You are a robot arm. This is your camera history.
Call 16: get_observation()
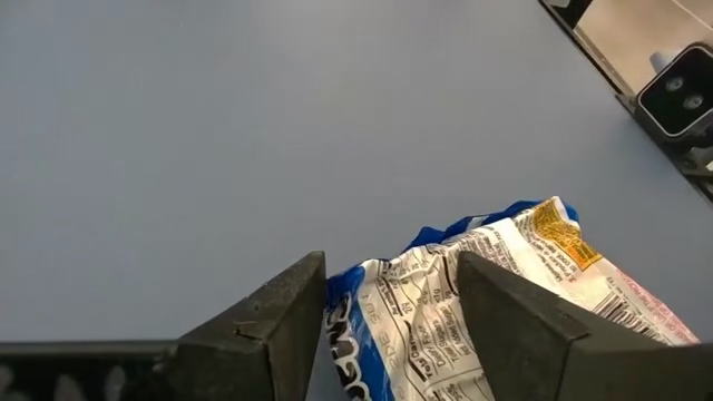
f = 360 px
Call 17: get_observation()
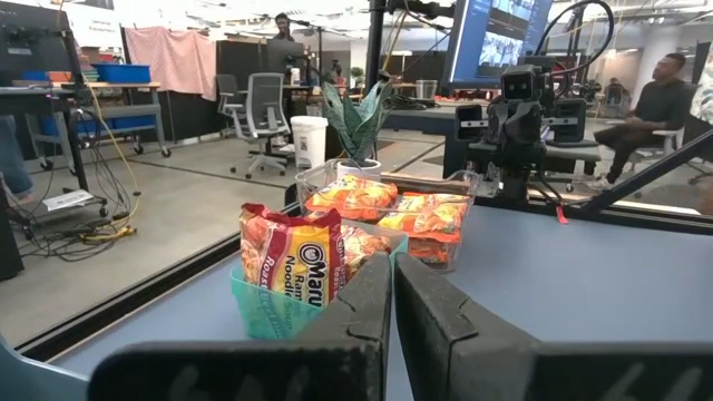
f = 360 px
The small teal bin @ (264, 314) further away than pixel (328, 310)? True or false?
True.
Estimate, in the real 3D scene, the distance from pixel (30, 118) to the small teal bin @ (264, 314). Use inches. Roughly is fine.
About 194 in.
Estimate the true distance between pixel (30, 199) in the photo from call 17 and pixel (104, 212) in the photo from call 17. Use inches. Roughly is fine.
About 23 in.
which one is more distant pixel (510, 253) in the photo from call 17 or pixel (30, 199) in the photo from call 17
Pixel (30, 199) in the photo from call 17.
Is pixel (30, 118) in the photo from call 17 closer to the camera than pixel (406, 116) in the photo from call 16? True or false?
False.
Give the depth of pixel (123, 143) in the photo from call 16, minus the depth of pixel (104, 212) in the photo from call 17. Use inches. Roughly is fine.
-105 in.
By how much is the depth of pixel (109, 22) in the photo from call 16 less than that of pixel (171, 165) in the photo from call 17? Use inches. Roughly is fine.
167 in.
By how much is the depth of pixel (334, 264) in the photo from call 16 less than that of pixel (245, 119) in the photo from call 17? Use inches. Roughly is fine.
153 in.
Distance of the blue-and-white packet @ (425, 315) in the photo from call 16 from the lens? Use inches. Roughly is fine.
About 4 in.
